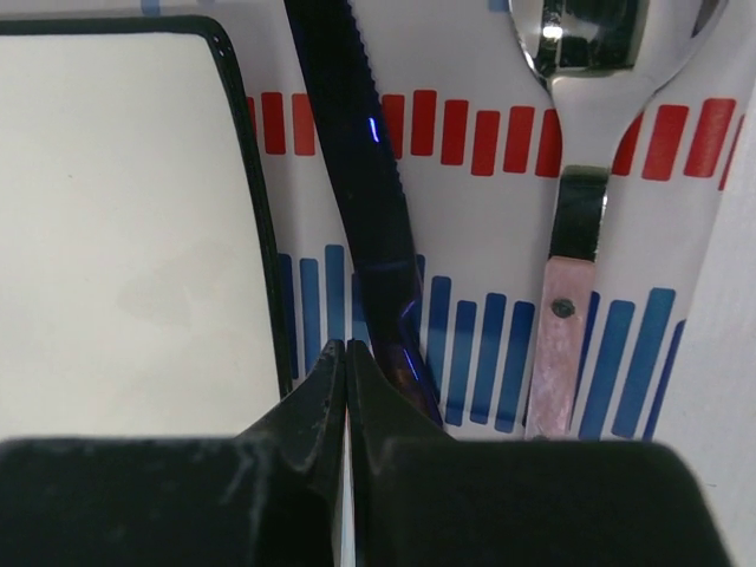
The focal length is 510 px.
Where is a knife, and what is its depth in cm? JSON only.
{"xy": [357, 150], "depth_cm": 13.3}
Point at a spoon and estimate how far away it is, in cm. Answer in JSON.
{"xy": [607, 47], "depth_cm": 10.1}
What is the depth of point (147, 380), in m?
0.194
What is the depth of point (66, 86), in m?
0.147
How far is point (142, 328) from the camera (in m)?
0.183
